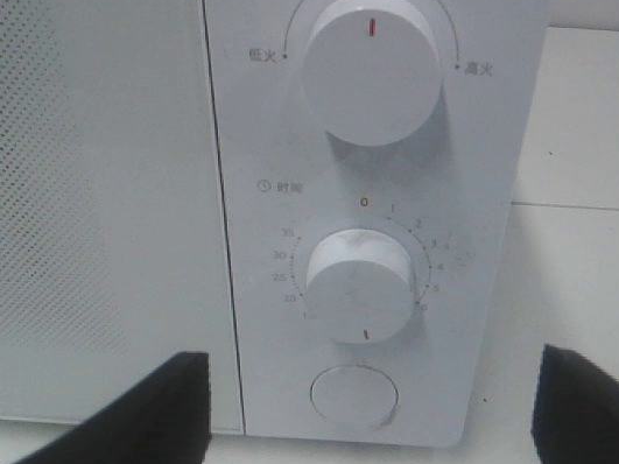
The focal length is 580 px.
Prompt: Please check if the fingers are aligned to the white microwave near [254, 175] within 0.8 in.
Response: No

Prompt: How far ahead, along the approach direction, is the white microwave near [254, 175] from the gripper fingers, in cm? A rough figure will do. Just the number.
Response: 8

